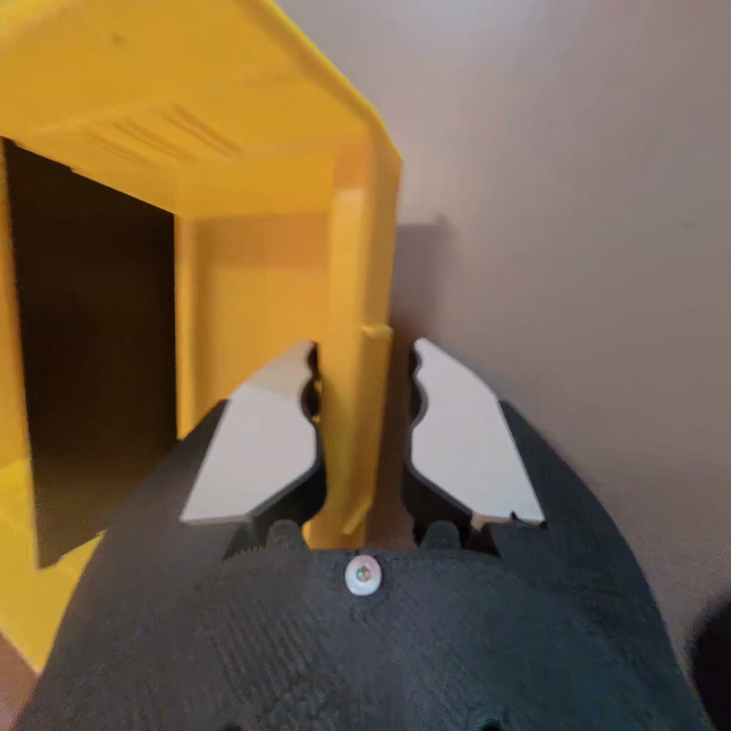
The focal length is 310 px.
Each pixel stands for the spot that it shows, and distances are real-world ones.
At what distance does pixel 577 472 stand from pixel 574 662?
0.101m

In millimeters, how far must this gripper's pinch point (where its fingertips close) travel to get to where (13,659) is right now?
489

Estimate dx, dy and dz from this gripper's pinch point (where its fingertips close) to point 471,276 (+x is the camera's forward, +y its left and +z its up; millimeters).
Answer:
(-11, -46, 30)

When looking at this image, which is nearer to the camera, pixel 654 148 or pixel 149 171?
pixel 654 148

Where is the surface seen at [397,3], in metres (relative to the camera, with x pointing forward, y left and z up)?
(0.132, -0.014, 0.155)

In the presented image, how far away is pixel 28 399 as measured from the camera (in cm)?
13.3

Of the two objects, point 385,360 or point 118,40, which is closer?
point 118,40

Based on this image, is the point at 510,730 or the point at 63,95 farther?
the point at 63,95

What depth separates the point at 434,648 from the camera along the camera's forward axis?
4.2cm

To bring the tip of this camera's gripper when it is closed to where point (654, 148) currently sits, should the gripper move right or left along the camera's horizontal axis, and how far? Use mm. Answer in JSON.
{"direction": "right", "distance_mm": 99}

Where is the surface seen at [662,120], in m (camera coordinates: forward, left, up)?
(0.102, -0.099, 0.082)

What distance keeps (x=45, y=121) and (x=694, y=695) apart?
30.0cm

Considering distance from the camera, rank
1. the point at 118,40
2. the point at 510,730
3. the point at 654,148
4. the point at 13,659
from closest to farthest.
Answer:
the point at 510,730
the point at 118,40
the point at 654,148
the point at 13,659

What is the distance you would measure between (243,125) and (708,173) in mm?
148

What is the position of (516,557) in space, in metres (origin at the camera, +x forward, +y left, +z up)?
(0.056, -0.027, -0.035)

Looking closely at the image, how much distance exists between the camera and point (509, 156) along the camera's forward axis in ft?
0.400

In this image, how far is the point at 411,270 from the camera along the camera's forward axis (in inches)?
5.65

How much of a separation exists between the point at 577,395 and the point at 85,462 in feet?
0.754

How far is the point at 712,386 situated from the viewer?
0.343 feet

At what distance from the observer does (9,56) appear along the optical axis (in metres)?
0.077

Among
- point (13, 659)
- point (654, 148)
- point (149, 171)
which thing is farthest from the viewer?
point (13, 659)

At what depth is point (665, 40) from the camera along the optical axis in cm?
10.0

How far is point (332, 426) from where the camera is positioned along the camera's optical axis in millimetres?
108

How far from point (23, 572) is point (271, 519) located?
0.204m

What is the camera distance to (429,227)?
0.452 feet

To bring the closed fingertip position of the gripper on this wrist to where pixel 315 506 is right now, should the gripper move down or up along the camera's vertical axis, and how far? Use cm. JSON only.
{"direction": "down", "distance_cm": 4.3}

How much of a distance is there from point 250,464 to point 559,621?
0.209 ft
